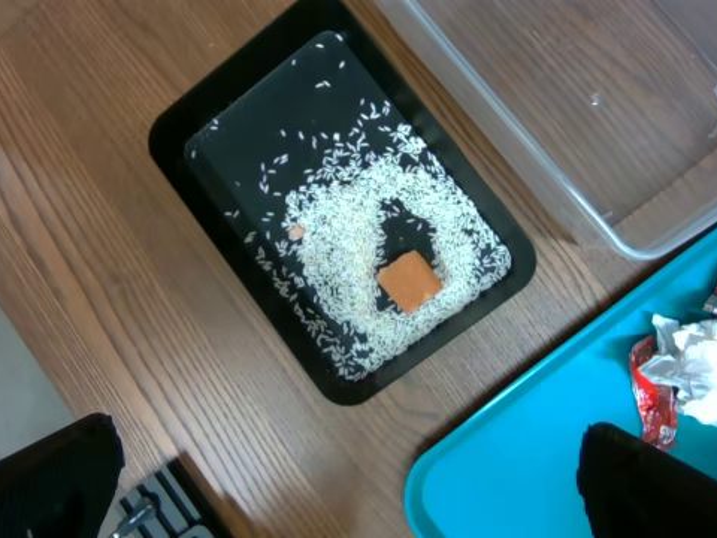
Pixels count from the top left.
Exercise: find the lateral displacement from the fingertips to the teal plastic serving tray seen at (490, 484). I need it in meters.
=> About 0.110 m to the right.
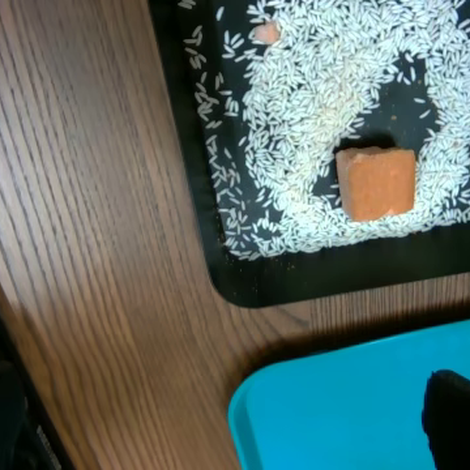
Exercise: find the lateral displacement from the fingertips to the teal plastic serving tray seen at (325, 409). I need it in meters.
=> About 0.077 m to the right.
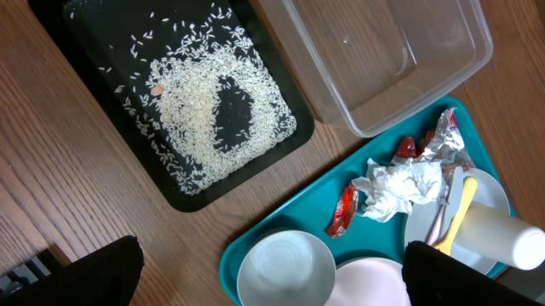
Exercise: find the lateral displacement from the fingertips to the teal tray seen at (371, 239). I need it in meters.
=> About 0.142 m to the right.
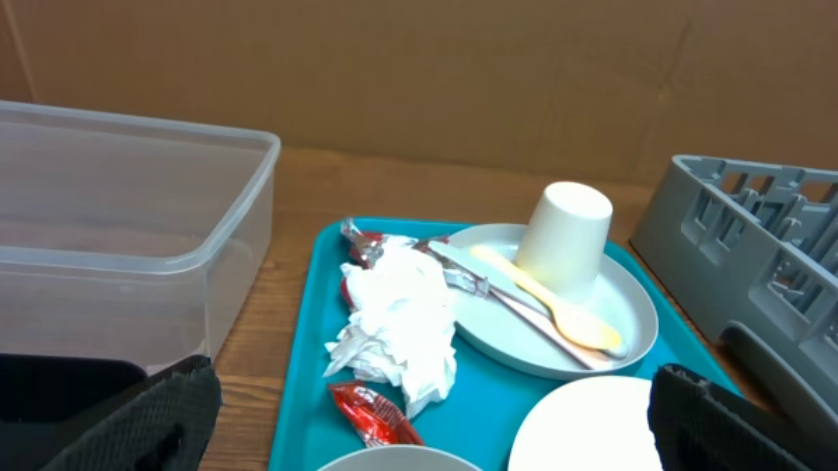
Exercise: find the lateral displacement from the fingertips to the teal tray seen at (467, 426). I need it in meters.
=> About 0.020 m to the right.
